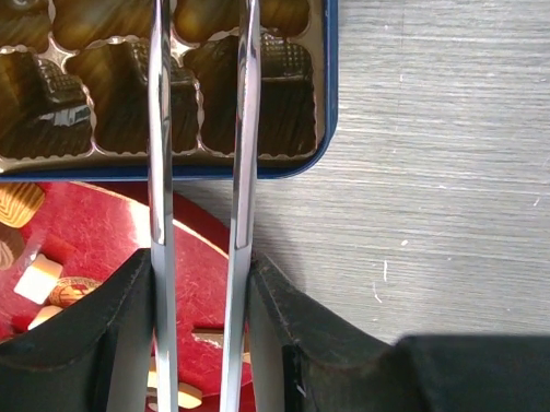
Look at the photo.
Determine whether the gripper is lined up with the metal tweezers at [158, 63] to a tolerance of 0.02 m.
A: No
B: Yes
A
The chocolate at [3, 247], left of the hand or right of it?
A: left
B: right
A
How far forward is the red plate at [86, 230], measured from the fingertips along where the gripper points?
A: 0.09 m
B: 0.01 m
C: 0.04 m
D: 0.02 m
A
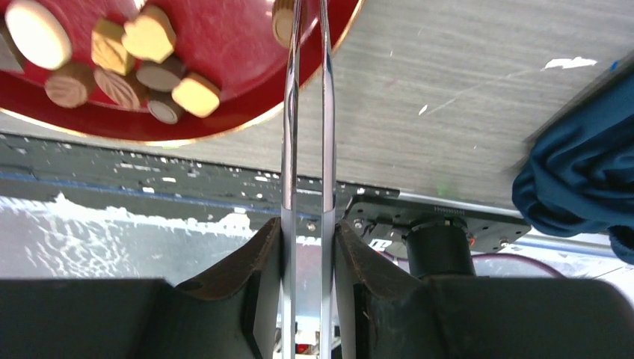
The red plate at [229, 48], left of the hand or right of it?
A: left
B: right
A
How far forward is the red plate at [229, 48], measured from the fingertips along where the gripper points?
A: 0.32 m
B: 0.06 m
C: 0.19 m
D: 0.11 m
D
